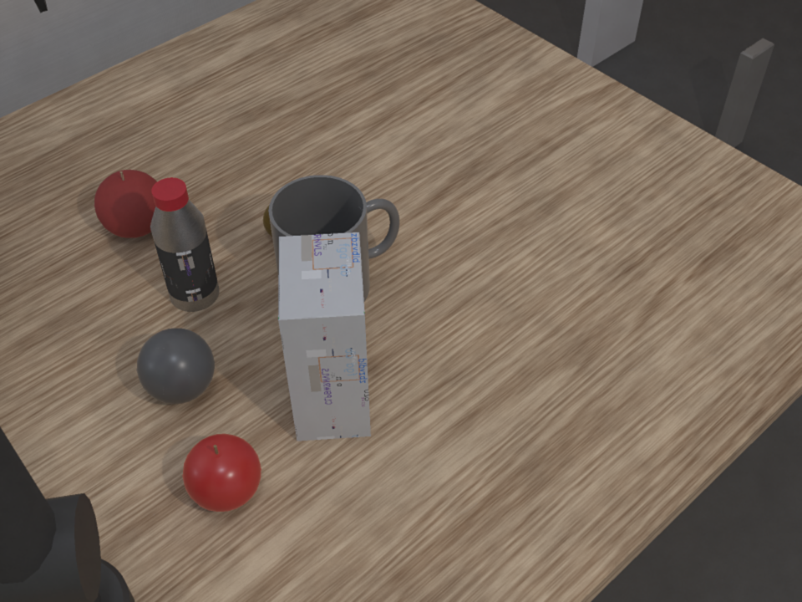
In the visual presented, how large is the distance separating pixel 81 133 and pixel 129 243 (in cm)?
19.9

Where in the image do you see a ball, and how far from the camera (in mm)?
[175, 365], 817 mm

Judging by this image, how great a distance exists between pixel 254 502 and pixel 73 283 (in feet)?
1.046

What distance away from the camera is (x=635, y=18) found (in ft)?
8.803

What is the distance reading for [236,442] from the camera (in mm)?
774

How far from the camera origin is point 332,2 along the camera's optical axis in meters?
1.291

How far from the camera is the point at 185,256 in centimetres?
87.8

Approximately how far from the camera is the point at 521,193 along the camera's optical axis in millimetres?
1044

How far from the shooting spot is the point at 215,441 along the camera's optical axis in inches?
30.39

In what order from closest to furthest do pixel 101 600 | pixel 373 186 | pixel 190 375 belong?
pixel 101 600, pixel 190 375, pixel 373 186

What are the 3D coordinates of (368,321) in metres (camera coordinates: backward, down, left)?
(-0.926, 0.020, 0.031)

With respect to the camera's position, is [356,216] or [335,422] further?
[356,216]

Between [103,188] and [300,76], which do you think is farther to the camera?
[300,76]

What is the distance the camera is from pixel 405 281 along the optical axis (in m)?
0.960

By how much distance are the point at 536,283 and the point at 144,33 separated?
2.312 ft

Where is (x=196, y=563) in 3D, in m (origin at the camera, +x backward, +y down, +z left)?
(-0.763, 0.207, 0.161)

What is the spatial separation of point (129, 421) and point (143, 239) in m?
0.227

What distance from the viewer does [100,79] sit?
1182mm

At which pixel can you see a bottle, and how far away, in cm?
[183, 247], 87.0 cm
